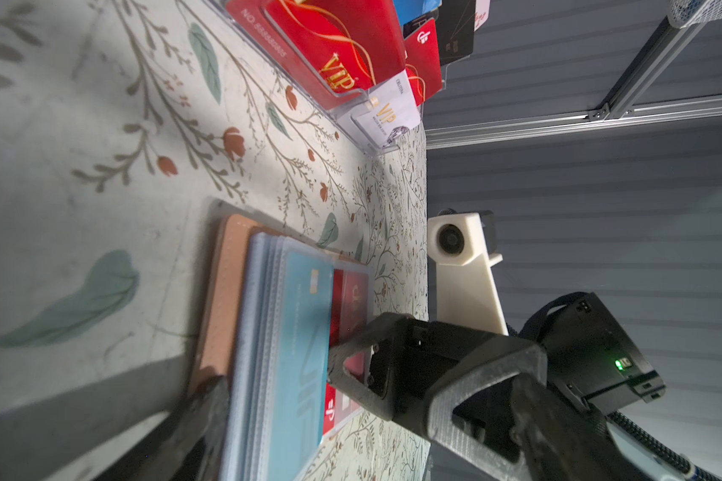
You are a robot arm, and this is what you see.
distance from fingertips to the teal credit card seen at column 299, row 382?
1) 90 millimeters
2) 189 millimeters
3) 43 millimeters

3)

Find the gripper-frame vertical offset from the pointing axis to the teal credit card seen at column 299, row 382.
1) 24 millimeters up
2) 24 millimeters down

2)

